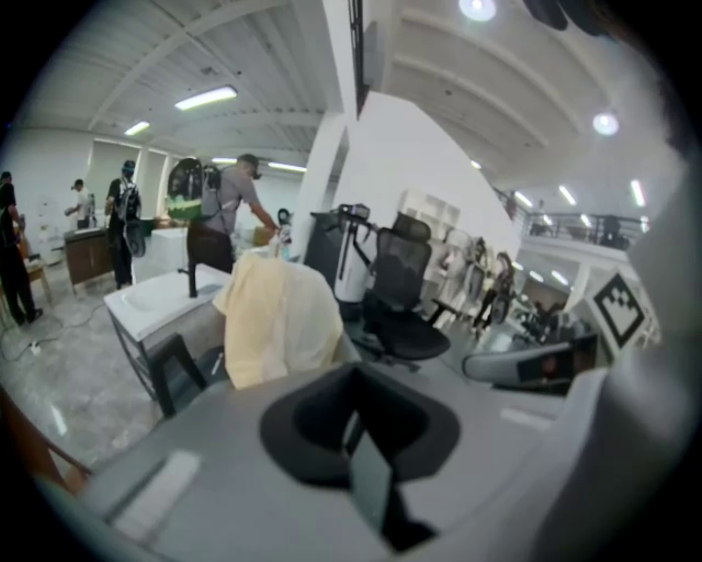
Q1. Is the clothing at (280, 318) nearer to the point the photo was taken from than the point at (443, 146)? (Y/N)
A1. Y

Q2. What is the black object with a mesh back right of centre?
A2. It is an office chair.

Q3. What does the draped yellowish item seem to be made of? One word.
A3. Fabric

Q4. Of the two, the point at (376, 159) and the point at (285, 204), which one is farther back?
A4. the point at (285, 204)

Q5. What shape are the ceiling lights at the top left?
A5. They are long, thin rectangles.

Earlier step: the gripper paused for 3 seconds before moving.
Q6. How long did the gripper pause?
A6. The gripper paused for 3 seconds.

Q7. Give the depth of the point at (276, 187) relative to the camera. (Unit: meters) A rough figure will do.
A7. about 4.7 m

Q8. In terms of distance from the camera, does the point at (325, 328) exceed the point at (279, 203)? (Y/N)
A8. N

